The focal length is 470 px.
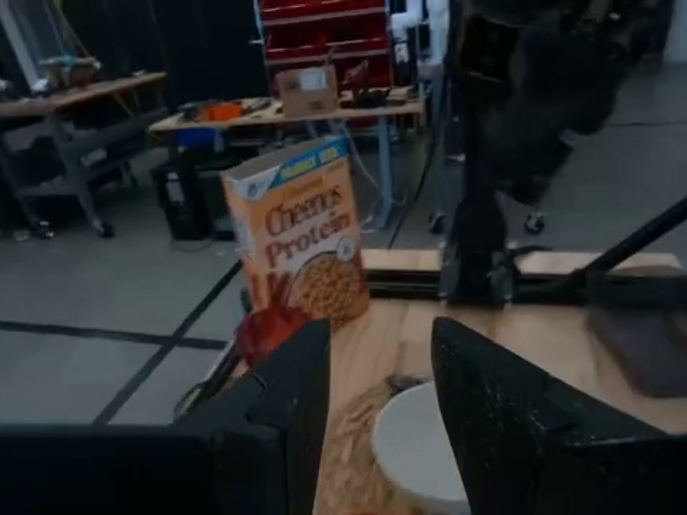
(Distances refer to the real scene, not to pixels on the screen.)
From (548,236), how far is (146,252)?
8.751ft

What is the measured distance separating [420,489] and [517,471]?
45.8 centimetres

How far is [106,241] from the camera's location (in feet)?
11.645

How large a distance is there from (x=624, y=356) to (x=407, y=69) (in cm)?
242.6

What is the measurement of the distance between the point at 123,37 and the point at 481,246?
4.888 metres

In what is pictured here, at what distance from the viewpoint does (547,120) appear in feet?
0.973

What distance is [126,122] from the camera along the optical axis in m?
3.933

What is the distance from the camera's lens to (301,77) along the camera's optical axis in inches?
112.63

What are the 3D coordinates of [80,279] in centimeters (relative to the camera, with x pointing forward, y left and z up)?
(304.3, 172.7, -14.7)

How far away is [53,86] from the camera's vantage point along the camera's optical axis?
365.7cm

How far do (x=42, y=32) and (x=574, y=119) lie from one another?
18.995ft

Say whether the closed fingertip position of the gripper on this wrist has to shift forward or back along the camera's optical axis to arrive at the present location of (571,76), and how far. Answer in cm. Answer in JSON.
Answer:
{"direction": "forward", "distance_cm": 17.1}

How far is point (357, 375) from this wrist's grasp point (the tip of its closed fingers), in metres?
0.601

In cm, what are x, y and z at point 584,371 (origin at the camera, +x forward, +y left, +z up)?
(63.8, -33.7, -15.9)

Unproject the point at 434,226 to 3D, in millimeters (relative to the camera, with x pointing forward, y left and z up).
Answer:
(3102, -608, 205)

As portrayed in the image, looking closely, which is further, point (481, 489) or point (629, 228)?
point (629, 228)

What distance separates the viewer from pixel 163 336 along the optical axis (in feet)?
7.745

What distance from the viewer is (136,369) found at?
215.3 centimetres

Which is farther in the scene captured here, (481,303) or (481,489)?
(481,303)

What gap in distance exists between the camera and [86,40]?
449.4cm

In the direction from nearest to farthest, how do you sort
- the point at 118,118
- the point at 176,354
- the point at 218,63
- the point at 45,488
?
1. the point at 45,488
2. the point at 176,354
3. the point at 118,118
4. the point at 218,63

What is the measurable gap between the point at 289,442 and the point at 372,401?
1.953 ft

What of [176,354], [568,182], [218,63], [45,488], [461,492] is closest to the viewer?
[45,488]

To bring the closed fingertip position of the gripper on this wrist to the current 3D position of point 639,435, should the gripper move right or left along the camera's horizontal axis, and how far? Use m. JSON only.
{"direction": "right", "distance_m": 0.026}

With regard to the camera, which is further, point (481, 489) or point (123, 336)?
point (123, 336)

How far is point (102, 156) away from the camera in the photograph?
3937mm

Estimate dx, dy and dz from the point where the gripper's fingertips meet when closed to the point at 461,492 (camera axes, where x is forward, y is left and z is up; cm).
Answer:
(35.7, -10.9, -22.0)
